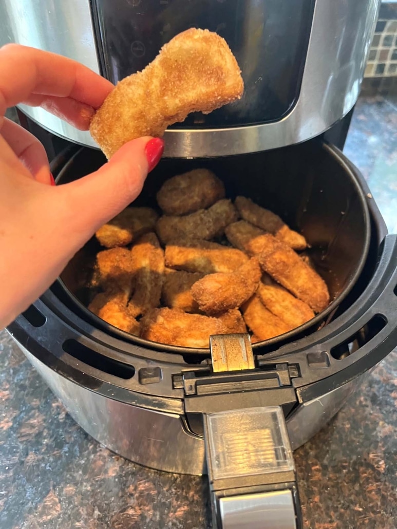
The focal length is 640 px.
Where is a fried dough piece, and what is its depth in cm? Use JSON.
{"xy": [169, 90], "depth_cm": 32.1}
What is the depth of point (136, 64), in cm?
34.2
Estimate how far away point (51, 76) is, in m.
0.324
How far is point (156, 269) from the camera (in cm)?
46.4
